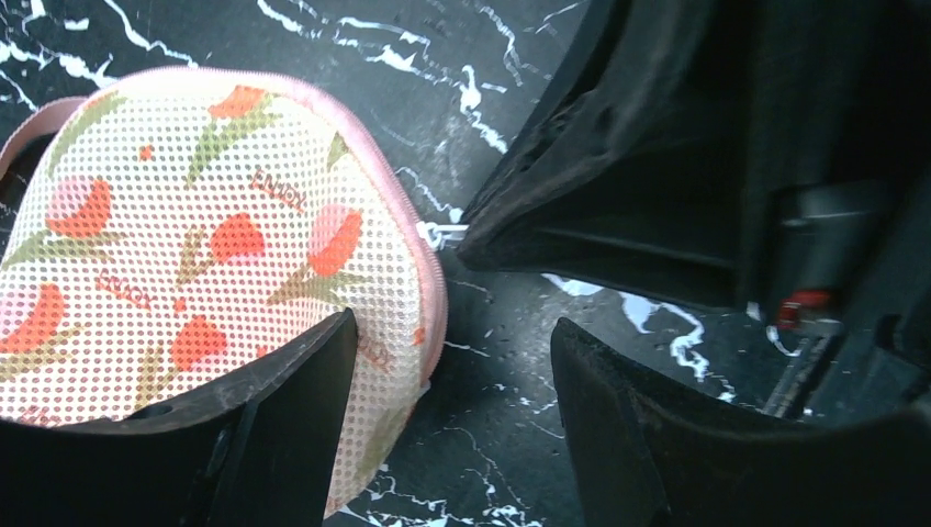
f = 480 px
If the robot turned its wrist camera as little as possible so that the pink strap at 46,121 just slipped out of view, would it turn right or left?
right
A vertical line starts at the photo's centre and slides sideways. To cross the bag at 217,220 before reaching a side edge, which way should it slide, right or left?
left
